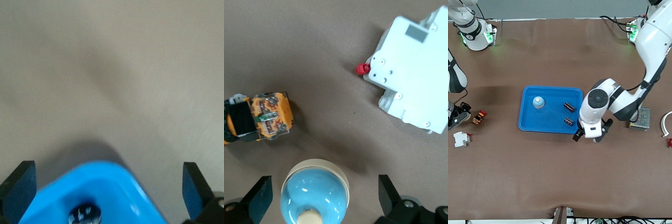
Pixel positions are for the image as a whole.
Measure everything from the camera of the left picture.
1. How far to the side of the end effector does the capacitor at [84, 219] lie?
2.6 cm to the left
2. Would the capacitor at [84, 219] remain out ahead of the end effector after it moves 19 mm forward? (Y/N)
Y
